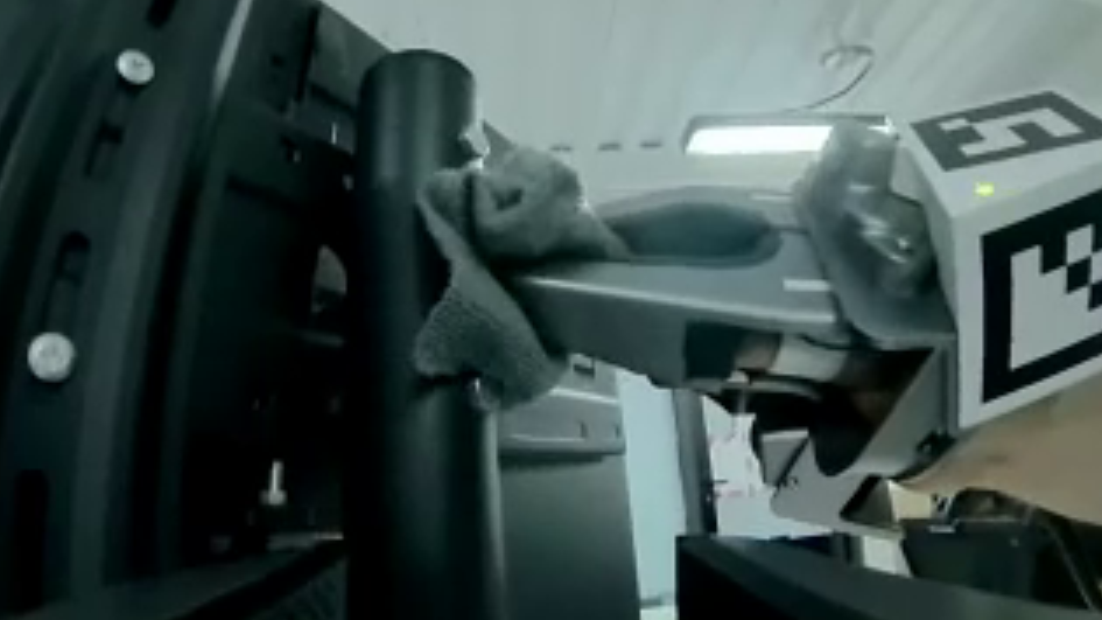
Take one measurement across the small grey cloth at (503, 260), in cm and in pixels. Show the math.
Actual size ~ 7.4 cm
Edge pixels: (442, 376), (558, 160)
Size in pixels = sqrt((558 - 442)**2 + (376 - 160)**2) = 245 px
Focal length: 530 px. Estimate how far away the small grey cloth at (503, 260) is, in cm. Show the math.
Depth = focal length * actual size / size in pixels = 530 * 7.4 / 245 = 16.0 cm
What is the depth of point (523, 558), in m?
0.370
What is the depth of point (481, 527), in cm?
15.4
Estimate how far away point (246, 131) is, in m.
0.172
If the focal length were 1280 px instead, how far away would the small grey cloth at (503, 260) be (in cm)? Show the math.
Depth = focal length * actual size / size in pixels = 1280 * 7.4 / 245 = 38.7 cm
